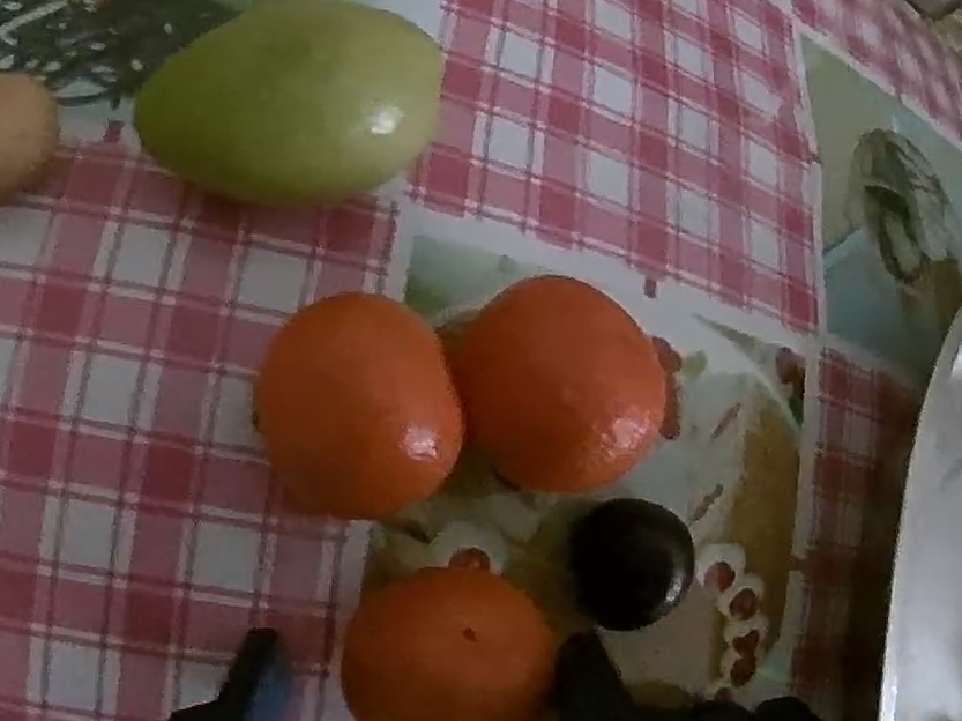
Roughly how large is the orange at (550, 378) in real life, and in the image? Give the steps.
Actual span ≈ 3.8 cm
Edge pixels: (488, 303), (627, 470)
Span in pixels = sqrt((627 - 488)^2 + (470 - 303)^2) = 217 px
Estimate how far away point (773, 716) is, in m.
0.149
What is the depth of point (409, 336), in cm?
10.5
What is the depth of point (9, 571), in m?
0.110
